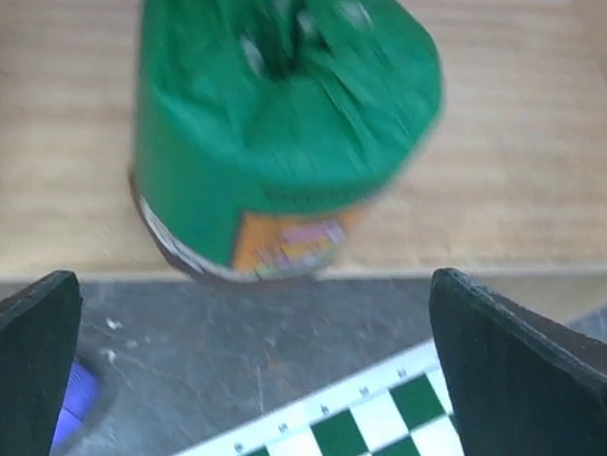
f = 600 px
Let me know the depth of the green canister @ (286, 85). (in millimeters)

196 millimeters

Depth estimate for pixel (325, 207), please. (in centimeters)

21 centimeters

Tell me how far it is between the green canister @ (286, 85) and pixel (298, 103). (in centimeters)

1 centimeter

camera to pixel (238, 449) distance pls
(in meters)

0.45 meters

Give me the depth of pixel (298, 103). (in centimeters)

19 centimeters

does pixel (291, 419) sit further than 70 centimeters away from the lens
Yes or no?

No

